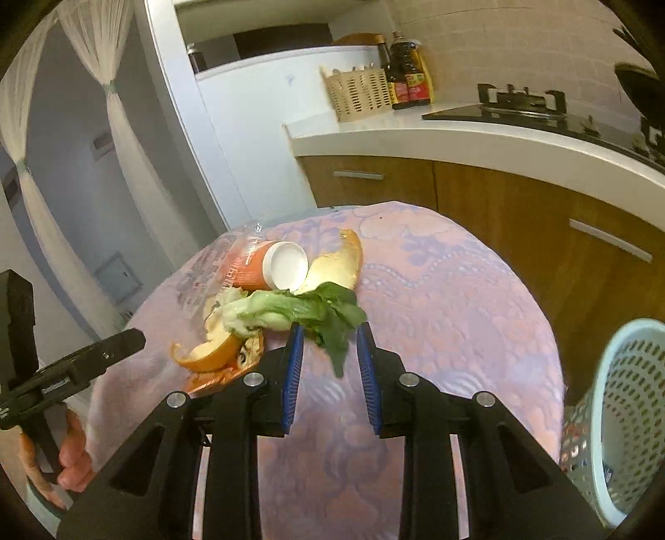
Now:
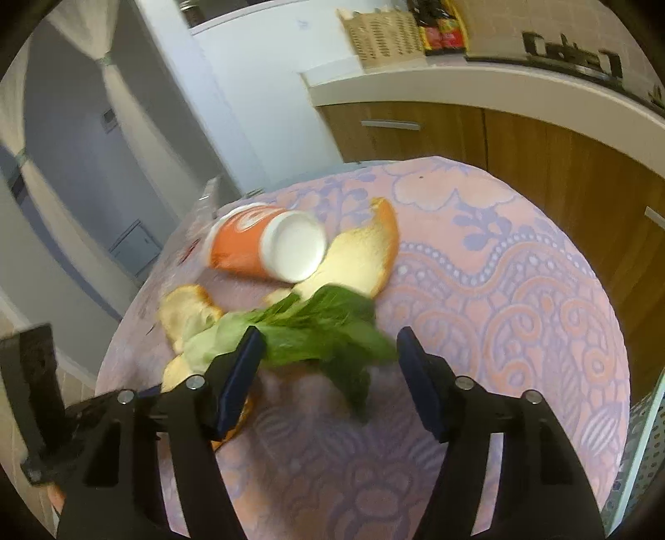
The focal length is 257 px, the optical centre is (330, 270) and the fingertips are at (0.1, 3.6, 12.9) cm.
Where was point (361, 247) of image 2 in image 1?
[333, 265]
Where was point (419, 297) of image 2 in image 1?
[377, 297]
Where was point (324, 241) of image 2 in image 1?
[307, 263]
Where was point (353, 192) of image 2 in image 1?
[328, 230]
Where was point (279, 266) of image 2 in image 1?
[275, 280]
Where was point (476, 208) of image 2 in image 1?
[420, 237]
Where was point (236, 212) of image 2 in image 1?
[238, 243]
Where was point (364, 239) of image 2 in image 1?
[336, 260]
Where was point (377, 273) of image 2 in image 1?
[349, 278]
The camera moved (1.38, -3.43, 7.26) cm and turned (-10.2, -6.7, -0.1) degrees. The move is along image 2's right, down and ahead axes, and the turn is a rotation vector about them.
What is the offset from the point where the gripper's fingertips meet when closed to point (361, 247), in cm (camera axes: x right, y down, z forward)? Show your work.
Same point in image 1: (333, 265)
Lens distortion: small
With the camera's turn undone = (333, 265) rotated by (10.2, 6.7, 0.1) degrees = (364, 218)
Shift in y = 218 - 247 = -29 px
Pixels from centre = 218 - 270 = -52 px
Depth = (focal length * move down - pixels from centre * move ahead) / shift = (257 * (-3.43) - (-52) * 7.26) / (-29) = (-881.51 - (-377.52)) / (-29) = -503.99 / (-29) = 17.4 cm
Right of the camera = (x - centre x) * depth / focal length = (361 - 330) * 17.4 / 257 = 2.1 cm
Down from the camera = (y - centre y) * depth / focal length = (247 - 270) * 17.4 / 257 = -1.6 cm
From the fingertips = (right, down, depth) - fingertips = (2.1, -1.6, 17.4) - (0.1, 3.6, 12.9) = (2.0, -5.2, 4.5) cm
Between the fingers? no
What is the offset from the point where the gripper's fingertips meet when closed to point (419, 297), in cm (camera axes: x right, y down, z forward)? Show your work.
Same point in image 1: (377, 297)
Lens distortion: small
With the camera's turn undone = (377, 297) rotated by (10.2, 6.7, 0.1) degrees = (409, 251)
Shift in y = 251 - 297 = -46 px
Pixels from centre = 251 - 270 = -19 px
Depth = (focal length * move down - pixels from centre * move ahead) / shift = (257 * (-3.43) - (-19) * 7.26) / (-46) = (-881.51 - (-137.94)) / (-46) = -743.57 / (-46) = 16.2 cm
Right of the camera ≈ 5.9 cm
Down from the camera ≈ 1.8 cm
From the fingertips = (right, down, depth) - fingertips = (5.9, 1.8, 16.2) - (0.1, 3.6, 12.9) = (5.8, -1.8, 3.3) cm
Between the fingers? no
